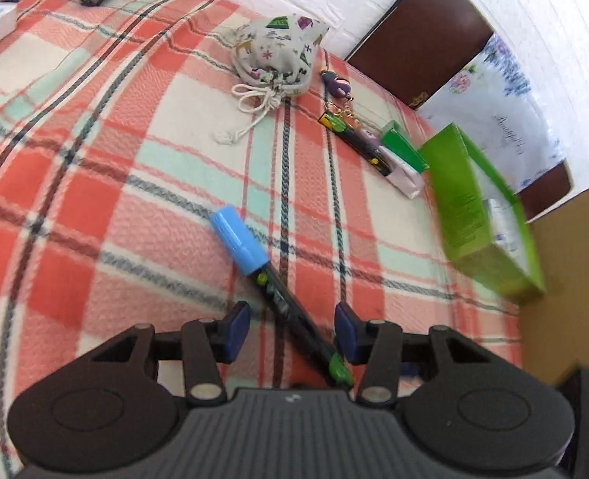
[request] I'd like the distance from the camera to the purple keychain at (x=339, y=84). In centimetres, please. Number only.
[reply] 31.1
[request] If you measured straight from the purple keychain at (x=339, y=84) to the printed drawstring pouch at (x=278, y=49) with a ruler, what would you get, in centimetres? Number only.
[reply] 12.5
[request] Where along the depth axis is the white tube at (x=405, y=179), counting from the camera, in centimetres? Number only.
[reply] 28.0
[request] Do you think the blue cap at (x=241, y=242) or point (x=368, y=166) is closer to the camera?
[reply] blue cap at (x=241, y=242)
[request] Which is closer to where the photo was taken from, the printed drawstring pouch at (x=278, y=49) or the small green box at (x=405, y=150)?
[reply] printed drawstring pouch
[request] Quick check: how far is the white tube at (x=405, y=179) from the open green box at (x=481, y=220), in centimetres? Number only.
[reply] 10.3
